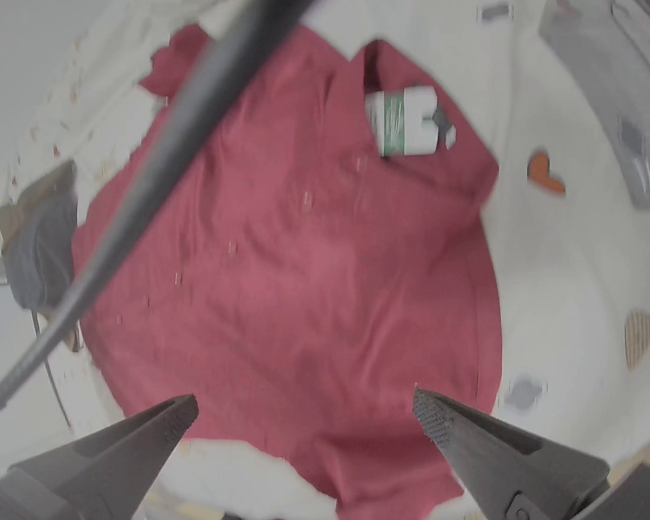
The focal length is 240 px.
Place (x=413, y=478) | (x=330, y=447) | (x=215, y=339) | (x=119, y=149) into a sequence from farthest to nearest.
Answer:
1. (x=119, y=149)
2. (x=215, y=339)
3. (x=330, y=447)
4. (x=413, y=478)

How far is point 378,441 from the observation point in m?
0.188

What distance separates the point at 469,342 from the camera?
0.550 ft

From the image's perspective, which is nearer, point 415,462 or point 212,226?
point 415,462

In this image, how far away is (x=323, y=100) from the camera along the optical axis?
20.3 cm

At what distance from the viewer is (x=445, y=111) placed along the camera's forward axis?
0.161 metres

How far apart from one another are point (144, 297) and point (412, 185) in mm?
366

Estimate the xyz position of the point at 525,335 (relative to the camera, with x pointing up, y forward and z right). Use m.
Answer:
(-0.059, 0.164, 0.168)

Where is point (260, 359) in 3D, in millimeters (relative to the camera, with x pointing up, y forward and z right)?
(-100, 228, -64)

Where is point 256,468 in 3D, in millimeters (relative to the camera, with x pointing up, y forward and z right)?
(-278, 250, -89)

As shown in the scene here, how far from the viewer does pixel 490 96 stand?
17.0cm

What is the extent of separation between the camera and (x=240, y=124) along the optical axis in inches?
9.24

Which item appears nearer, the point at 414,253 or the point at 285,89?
the point at 414,253

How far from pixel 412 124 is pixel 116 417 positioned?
69.0cm

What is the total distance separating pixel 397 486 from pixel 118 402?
1.764ft

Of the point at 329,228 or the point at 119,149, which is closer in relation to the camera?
the point at 329,228

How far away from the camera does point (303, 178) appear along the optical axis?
21.8 cm

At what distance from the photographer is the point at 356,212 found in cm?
20.2

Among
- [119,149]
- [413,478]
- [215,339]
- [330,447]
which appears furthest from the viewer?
[119,149]

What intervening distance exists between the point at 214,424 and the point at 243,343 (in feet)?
0.447

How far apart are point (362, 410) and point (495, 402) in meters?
0.124

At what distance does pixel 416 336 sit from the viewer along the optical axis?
181 millimetres

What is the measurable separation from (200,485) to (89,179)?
65.6cm
